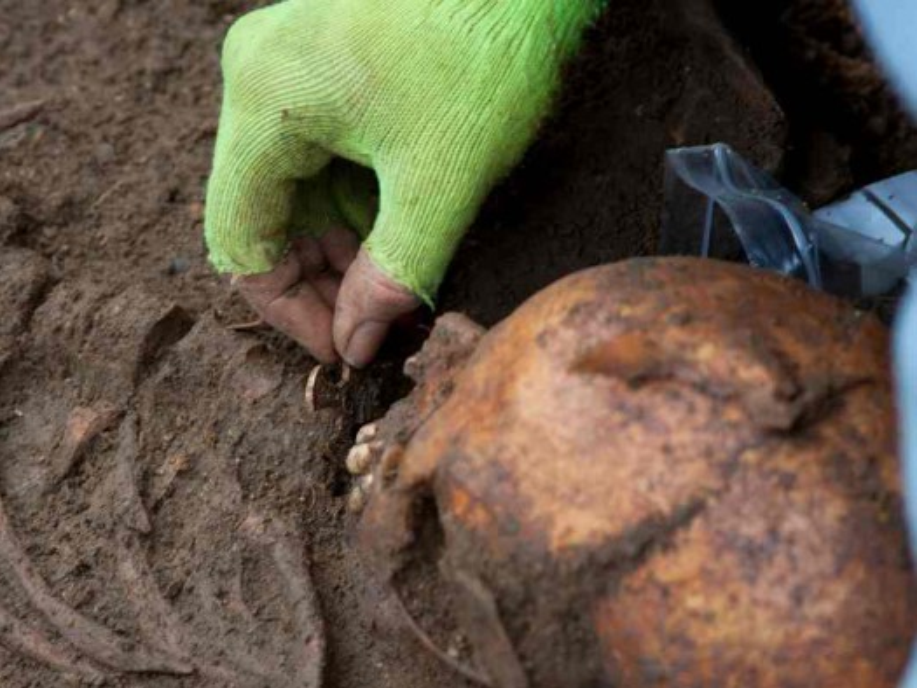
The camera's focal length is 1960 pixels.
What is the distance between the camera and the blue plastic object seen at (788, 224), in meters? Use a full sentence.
Measured from the camera, the blue plastic object seen at (788, 224) is 0.788m away.
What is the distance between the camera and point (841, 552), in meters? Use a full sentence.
Measured from the camera, point (841, 552) is 0.585m away.
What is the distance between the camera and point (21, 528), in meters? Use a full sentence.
Measured from the camera, point (21, 528) is 0.763m away.
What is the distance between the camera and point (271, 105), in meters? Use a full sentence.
Measured from the camera, point (271, 105) is 0.772m away.
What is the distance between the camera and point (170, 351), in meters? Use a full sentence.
Measured from the camera, point (170, 351) is 0.807m away.
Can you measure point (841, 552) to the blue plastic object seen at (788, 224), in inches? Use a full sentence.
The blue plastic object seen at (788, 224) lies at a distance from point (841, 552) of about 9.2in.
